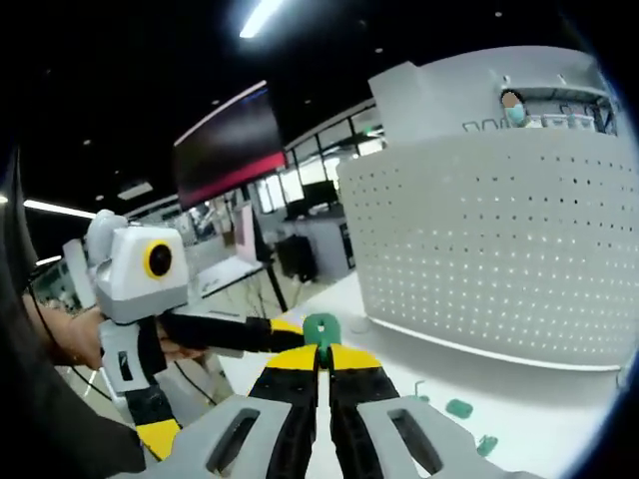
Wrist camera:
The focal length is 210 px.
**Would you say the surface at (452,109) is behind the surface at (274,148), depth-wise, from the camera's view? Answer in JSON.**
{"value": true}

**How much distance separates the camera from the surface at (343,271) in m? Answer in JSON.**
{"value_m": 2.77}

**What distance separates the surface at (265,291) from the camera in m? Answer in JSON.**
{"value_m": 2.75}

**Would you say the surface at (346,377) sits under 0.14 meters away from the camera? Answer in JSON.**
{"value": true}

